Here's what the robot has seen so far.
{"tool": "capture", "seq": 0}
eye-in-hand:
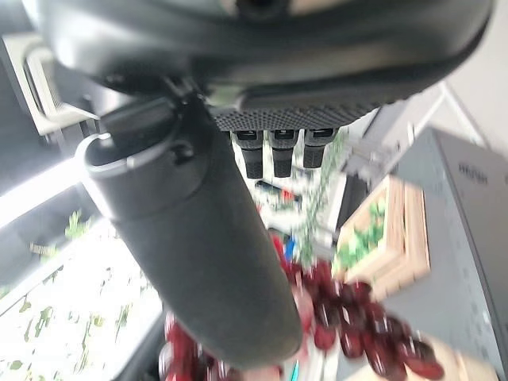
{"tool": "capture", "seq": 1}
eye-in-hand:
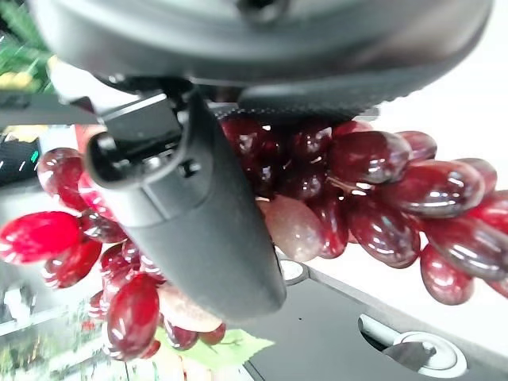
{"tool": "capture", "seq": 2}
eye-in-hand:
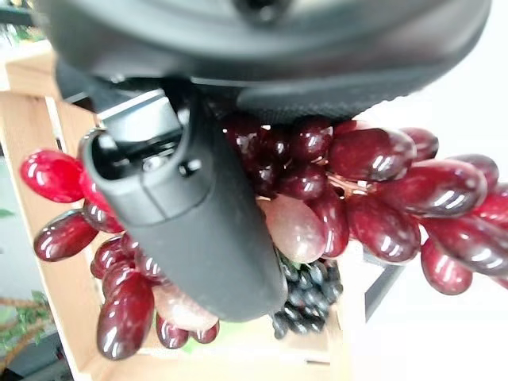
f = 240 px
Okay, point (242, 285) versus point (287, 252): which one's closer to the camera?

Point (242, 285).

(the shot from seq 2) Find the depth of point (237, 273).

6.5 cm.

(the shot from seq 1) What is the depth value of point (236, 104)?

6.3 cm.

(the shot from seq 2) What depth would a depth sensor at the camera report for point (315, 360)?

29.3 cm.

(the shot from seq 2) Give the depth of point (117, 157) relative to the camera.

5.4 cm.

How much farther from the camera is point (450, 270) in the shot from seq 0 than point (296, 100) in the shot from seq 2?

55.1 cm.

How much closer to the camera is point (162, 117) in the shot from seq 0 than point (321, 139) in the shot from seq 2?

3.8 cm.

